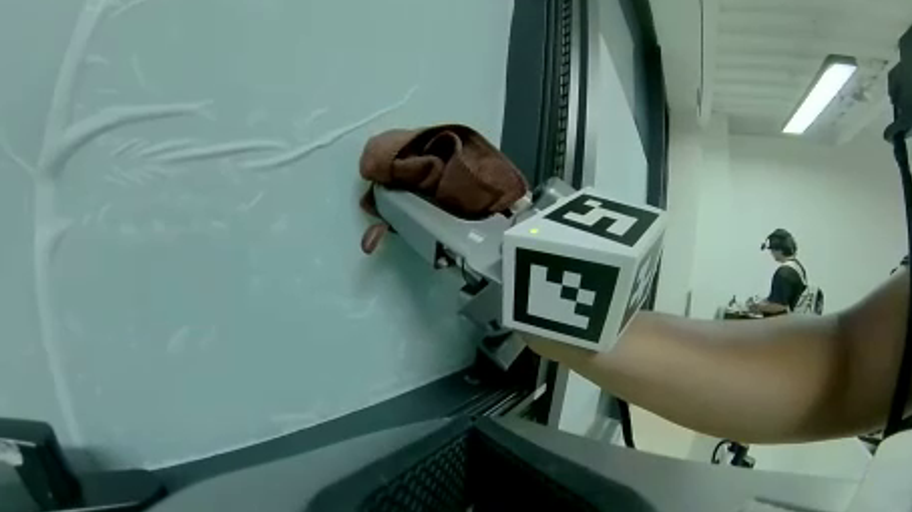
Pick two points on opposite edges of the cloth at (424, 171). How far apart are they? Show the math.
Actual span ≈ 10.9 cm
Edge pixels: (360, 171), (519, 171)
Span in pixels = 519 - 360 = 159 px
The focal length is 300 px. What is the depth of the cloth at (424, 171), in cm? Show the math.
Depth = focal length · actual span / span in pixels = 300 · 10.9 / 159 = 20.6 cm
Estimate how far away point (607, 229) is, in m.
0.144
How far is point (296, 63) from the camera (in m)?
0.166
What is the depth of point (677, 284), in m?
2.389
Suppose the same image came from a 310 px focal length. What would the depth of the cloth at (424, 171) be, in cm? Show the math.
Depth = focal length · actual span / span in pixels = 310 · 10.9 / 159 = 21.3 cm
